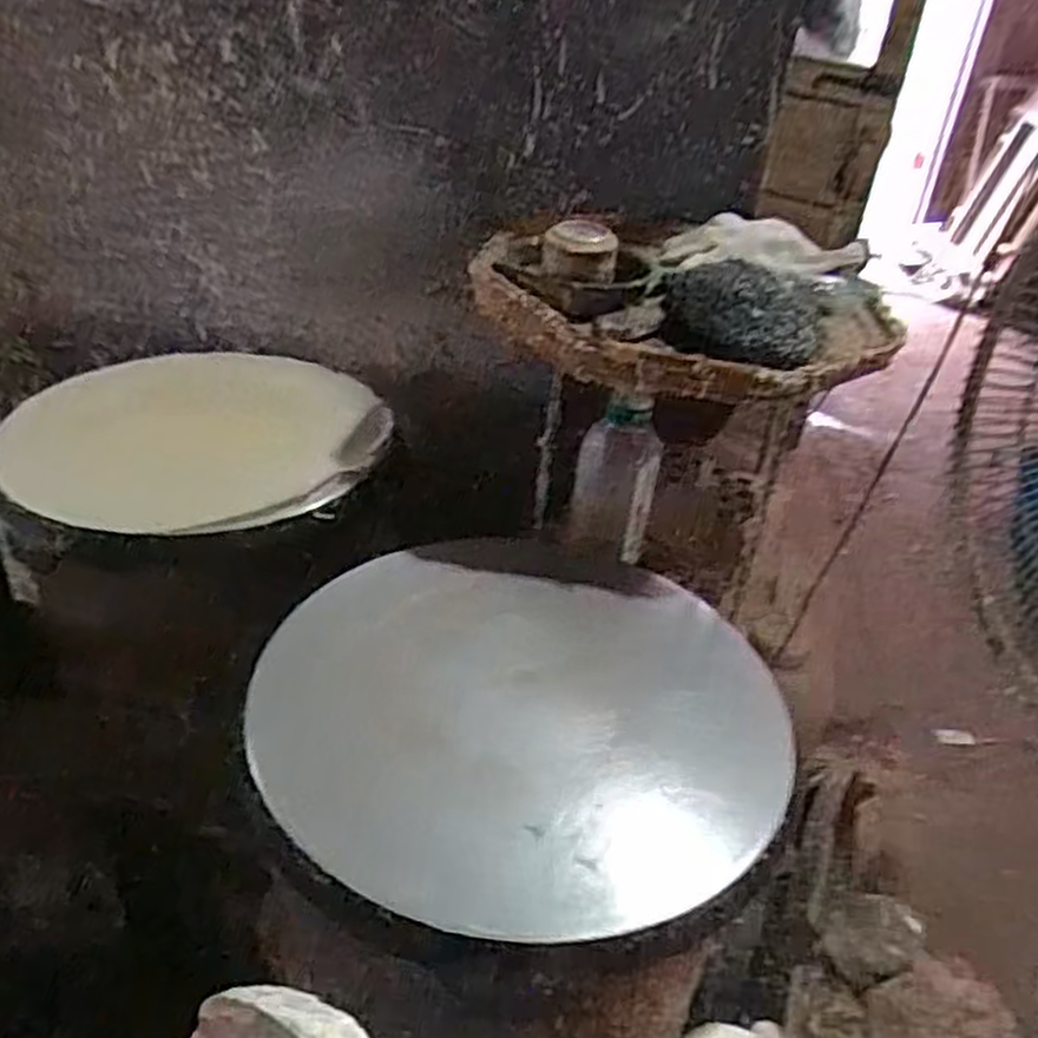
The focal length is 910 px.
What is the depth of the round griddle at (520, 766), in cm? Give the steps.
Edges: (243, 741), (794, 741)
True span ≈ 39.4 cm
Span in the image = 794 − 243 = 551 px
Depth = focal length × true span / span in the image = 910 × 39.4 / 551 = 65.1 cm
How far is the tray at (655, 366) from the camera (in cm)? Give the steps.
Edges: (468, 287), (902, 347)
True span ≈ 41.2 cm
Span in the image = √((902 − 468)² + (347 − 287)²) = 438 px
Depth = focal length × true span / span in the image = 910 × 41.2 / 438 = 85.6 cm
